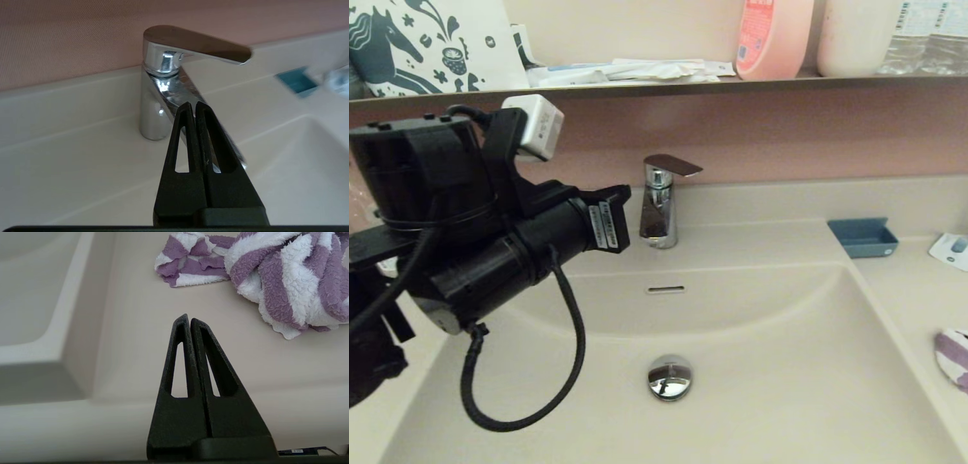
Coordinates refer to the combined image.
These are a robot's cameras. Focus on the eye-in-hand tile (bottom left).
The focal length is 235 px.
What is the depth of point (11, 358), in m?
0.154
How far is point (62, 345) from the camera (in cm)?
16.3
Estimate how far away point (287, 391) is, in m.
0.189
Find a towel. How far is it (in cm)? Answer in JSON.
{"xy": [283, 264], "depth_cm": 19.9}
